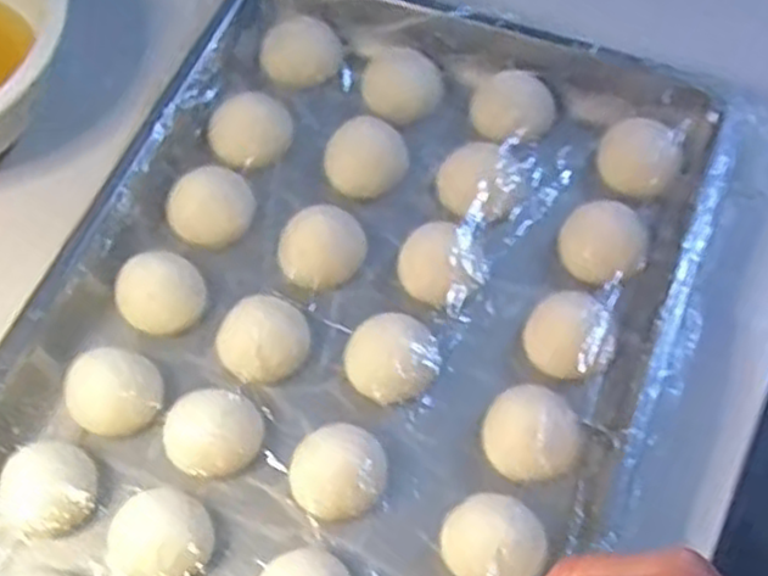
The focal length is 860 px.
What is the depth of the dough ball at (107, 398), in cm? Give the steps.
Edges: (62, 392), (164, 392)
Real span ~ 6.6 cm
Span in the image = 164 - 62 = 102 px
Depth = focal length * real span / span in the image = 860 * 6.6 / 102 = 55.6 cm
